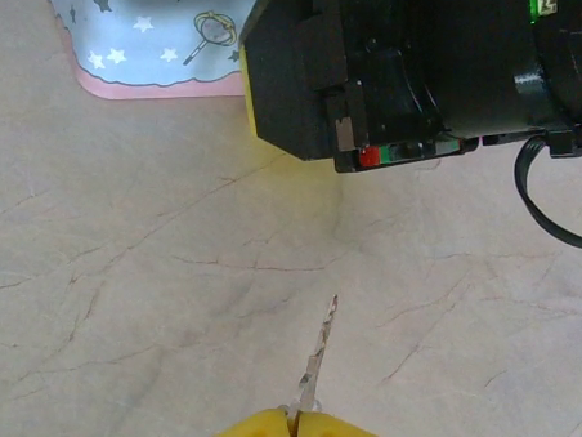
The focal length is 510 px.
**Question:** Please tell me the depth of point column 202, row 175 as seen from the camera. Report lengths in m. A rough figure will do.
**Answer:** Somewhere near 0.20 meters.

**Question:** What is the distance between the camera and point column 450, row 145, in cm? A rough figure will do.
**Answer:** Looks like 17 centimeters.

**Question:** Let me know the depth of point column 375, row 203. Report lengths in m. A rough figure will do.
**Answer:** Estimated at 0.24 meters.

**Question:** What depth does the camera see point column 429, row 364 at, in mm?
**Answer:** Its depth is about 202 millimeters.

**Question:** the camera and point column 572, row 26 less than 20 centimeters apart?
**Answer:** yes

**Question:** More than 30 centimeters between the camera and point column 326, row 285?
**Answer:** no

